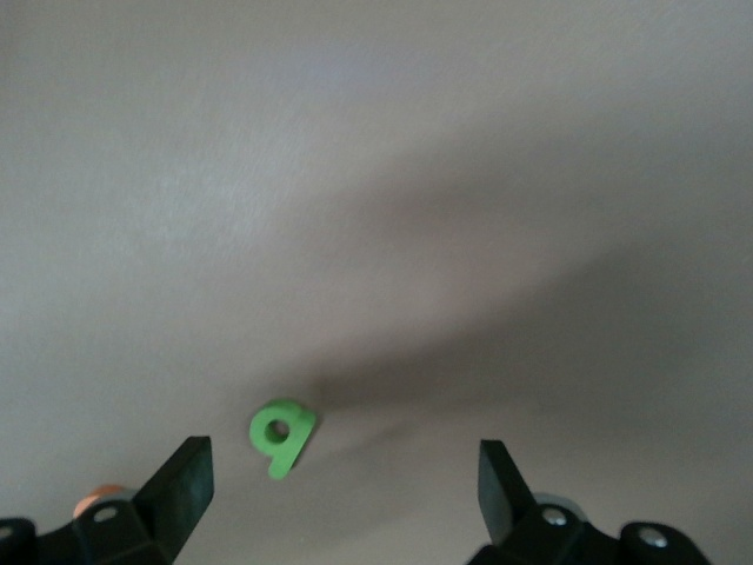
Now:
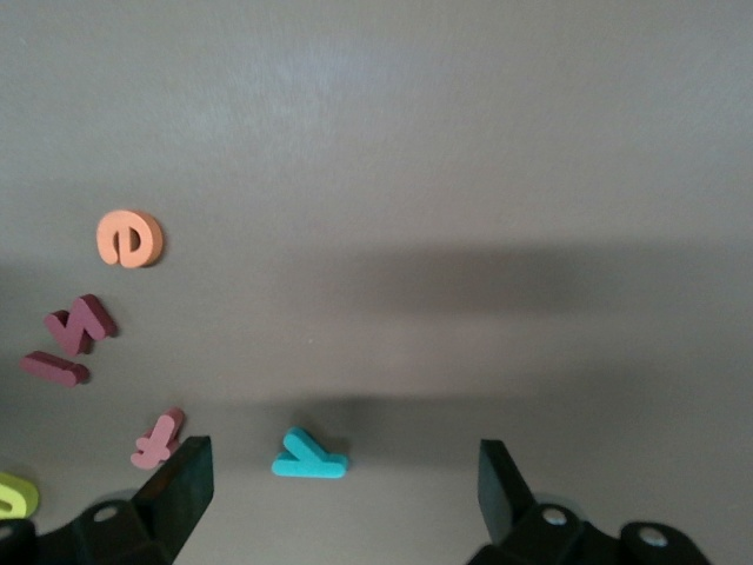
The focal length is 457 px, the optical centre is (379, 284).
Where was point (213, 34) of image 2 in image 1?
[102, 320]
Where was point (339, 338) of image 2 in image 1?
[327, 530]
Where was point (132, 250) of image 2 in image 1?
hidden
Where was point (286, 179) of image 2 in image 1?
[219, 416]
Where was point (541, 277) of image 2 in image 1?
[487, 415]
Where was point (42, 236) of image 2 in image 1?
hidden
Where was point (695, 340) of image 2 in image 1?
[661, 417]
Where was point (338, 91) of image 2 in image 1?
[229, 326]
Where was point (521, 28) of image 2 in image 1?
[368, 211]
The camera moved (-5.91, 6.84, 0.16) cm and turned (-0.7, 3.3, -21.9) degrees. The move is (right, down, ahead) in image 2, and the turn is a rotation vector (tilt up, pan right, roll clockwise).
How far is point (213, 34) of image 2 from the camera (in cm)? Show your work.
Match in image 1: (102, 320)
Lens distortion: small
With the camera's turn undone = (102, 320) rotated by (0.7, -3.3, 21.9) degrees = (73, 201)
Parallax in y = 201 − 34 = 167 px
Pixels from centre = 201 − 284 = -83 px
Depth = (focal length × move down − pixels from centre × move ahead) ÷ parallax = (457 × 6.84 − (-83) × 0.16) ÷ 167 = (3125.88 − (-13.28)) ÷ 167 = 3139.16 ÷ 167 = 18.8 cm
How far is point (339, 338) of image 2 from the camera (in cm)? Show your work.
Match in image 1: (327, 530)
Lens distortion: small
With the camera's turn undone = (327, 530) rotated by (0.7, -3.3, 21.9) degrees = (213, 484)
Parallax in y = 484 − 338 = 146 px
Pixels from centre = 484 − 284 = 200 px
Depth = (focal length × move down − pixels from centre × move ahead) ÷ parallax = (457 × 6.84 − 200 × 0.16) ÷ 146 = (3125.88 − 32) ÷ 146 = 3093.88 ÷ 146 = 21.2 cm
